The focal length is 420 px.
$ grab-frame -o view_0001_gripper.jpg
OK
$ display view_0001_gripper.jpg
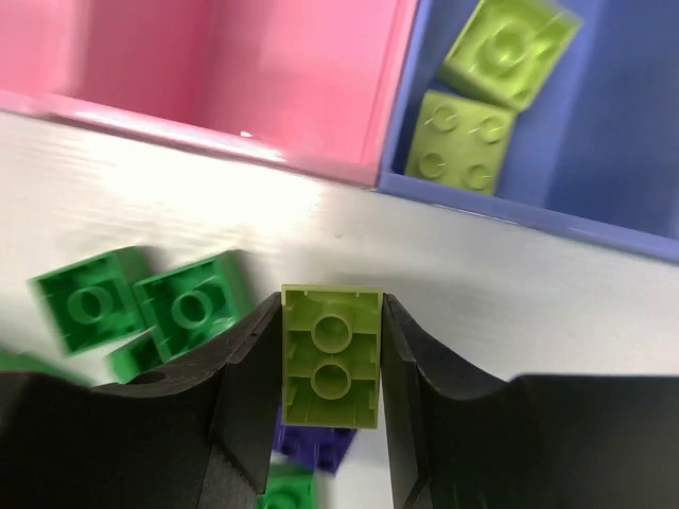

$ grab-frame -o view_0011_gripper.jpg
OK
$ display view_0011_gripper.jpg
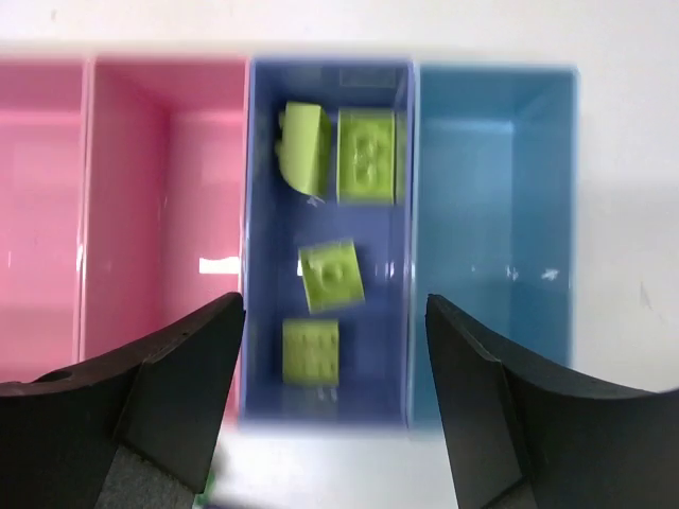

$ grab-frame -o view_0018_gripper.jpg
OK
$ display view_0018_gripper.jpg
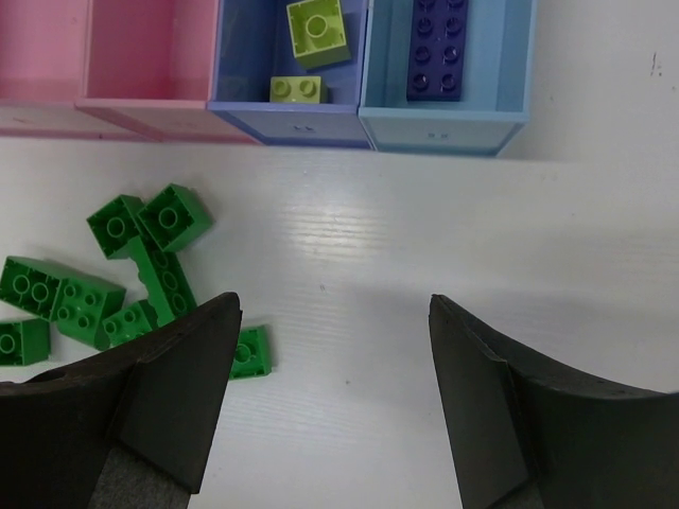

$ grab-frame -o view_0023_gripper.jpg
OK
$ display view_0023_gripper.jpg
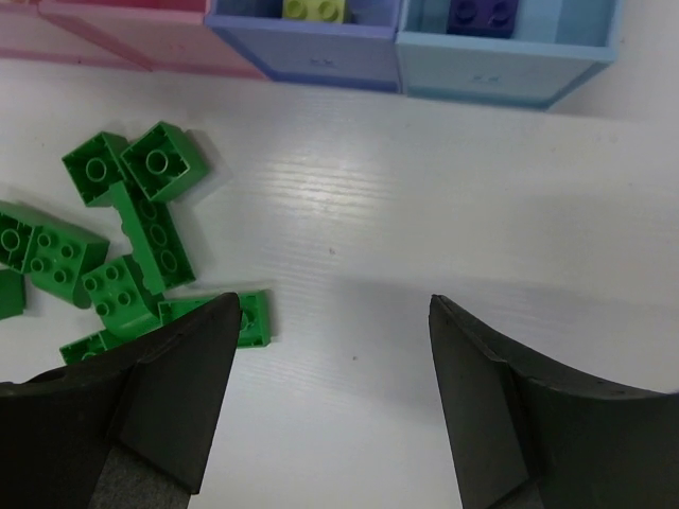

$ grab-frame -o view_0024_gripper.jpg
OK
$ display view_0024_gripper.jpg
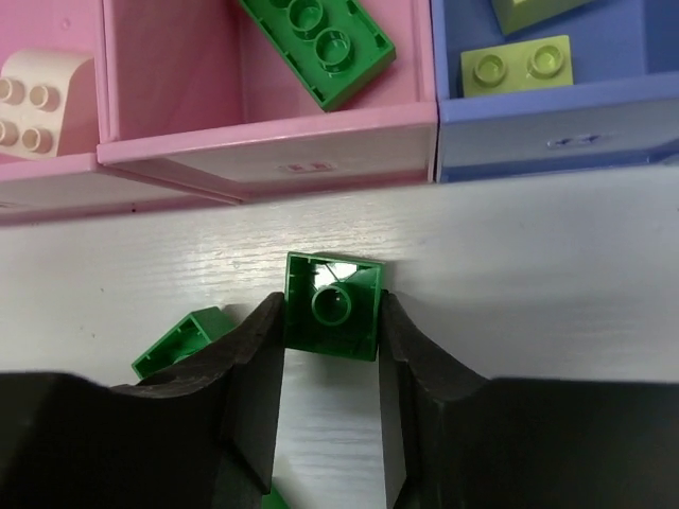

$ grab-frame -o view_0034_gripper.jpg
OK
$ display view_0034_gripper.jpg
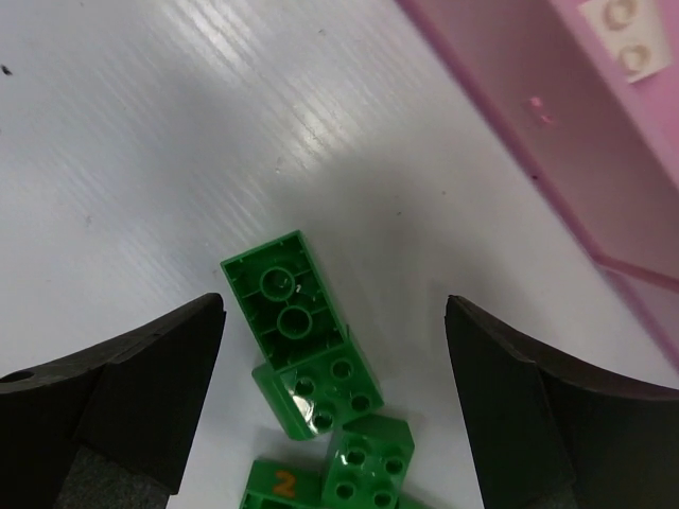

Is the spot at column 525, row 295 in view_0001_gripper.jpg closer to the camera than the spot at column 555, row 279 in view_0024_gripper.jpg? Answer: nope
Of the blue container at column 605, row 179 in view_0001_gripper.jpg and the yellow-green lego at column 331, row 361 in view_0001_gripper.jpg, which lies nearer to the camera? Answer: yellow-green lego
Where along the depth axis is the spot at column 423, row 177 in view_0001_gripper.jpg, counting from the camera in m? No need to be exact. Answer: 0.15
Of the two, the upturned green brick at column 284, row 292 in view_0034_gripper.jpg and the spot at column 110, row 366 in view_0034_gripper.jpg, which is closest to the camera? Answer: spot at column 110, row 366 in view_0034_gripper.jpg
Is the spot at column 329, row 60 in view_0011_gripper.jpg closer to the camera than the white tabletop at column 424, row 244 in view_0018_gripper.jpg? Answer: yep
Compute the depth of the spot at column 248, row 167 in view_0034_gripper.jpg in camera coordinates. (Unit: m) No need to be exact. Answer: 0.17
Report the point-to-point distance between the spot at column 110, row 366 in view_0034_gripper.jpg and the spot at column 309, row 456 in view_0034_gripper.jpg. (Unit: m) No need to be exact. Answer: 0.13
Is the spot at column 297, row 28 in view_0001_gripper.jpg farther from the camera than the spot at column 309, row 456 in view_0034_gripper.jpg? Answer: nope
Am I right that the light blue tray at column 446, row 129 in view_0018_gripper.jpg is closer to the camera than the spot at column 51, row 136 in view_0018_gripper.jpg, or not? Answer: yep
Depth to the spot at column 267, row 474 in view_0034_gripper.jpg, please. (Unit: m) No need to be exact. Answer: 0.18
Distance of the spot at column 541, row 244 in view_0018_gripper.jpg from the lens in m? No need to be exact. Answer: 0.24
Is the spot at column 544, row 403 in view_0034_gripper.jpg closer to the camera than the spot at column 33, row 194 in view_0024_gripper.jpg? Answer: yep
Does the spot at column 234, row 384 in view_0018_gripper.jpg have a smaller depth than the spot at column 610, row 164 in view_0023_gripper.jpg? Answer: nope
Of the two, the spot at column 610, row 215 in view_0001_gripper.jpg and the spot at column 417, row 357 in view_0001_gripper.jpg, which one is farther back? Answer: spot at column 610, row 215 in view_0001_gripper.jpg
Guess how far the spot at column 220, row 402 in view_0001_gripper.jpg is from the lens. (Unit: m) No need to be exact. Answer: 0.07
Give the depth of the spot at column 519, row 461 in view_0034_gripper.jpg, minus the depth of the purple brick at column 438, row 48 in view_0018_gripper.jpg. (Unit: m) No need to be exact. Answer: -0.16
